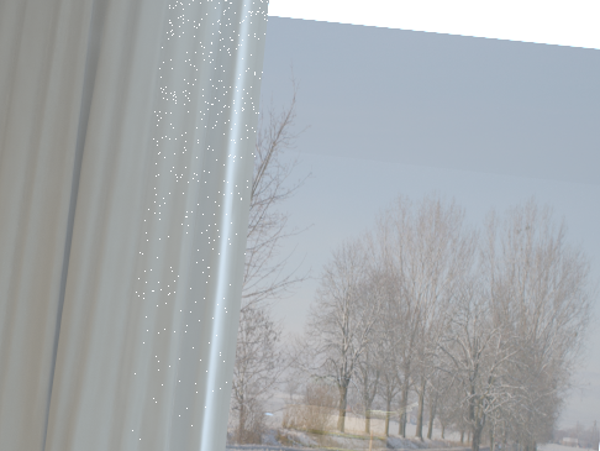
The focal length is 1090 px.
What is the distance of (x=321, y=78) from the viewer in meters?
2.65

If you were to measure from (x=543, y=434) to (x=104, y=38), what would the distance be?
1.36 metres

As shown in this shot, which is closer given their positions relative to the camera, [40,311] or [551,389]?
[40,311]

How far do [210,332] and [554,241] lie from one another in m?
0.85

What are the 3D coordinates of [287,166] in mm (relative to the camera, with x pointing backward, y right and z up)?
(-2631, -32, 142)

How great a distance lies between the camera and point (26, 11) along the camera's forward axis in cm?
247

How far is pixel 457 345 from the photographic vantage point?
261cm

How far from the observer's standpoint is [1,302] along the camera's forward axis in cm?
239

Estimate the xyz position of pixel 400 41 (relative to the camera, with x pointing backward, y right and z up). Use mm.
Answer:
(-2672, 240, 445)

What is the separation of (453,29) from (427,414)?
919 mm

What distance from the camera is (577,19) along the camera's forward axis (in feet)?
8.85

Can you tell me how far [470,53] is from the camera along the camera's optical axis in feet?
8.78

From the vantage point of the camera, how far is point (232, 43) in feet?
8.16

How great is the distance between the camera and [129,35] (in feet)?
8.12

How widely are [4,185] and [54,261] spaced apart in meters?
0.21

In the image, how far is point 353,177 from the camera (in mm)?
2635

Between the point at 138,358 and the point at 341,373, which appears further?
the point at 341,373

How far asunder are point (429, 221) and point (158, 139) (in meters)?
0.68

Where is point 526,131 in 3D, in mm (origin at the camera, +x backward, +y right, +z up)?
(-2667, 534, 224)

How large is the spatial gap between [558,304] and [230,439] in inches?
32.6

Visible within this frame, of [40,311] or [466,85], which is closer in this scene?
[40,311]
